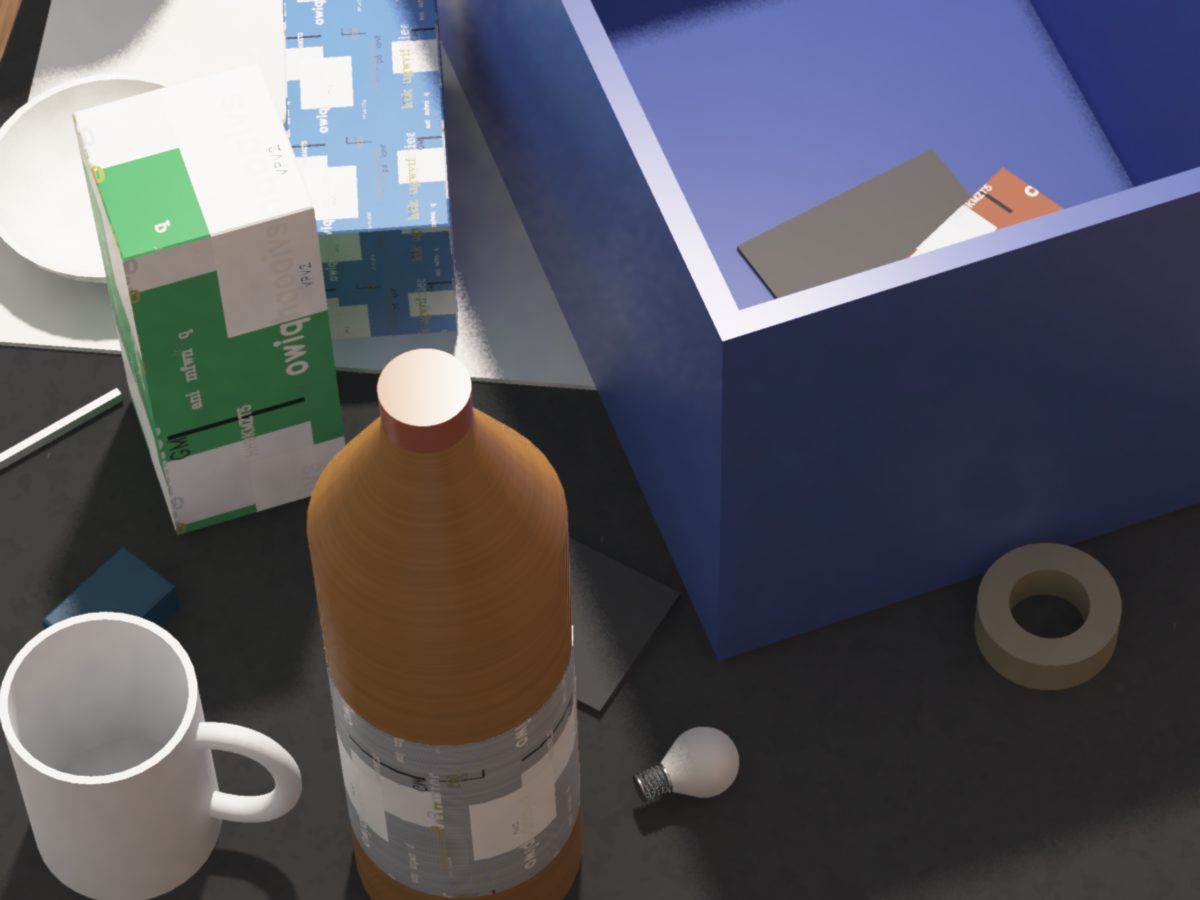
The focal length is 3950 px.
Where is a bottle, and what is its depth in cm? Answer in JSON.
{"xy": [449, 646], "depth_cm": 131.5}
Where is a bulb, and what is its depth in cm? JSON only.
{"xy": [692, 766], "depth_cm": 151.4}
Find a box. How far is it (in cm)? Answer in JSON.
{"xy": [215, 293], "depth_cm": 147.9}
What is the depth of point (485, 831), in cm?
142.6
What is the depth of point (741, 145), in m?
1.703
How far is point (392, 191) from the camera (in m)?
1.602
